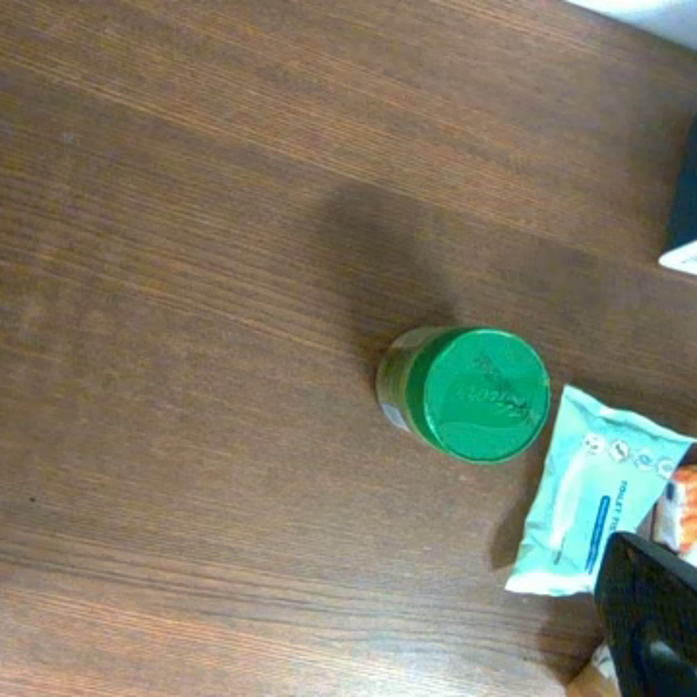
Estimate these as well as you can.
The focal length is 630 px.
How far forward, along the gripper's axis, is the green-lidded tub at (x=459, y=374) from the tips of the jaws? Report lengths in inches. ~7.5 inches
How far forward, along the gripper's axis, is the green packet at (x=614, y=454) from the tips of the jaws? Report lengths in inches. ~9.4 inches
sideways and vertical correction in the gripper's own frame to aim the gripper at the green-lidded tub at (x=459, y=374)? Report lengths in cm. right 7.9 centimetres, then down 6.9 centimetres
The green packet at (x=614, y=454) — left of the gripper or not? no
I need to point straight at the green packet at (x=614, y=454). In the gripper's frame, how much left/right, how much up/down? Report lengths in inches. right 7.6 inches, then down 5.9 inches
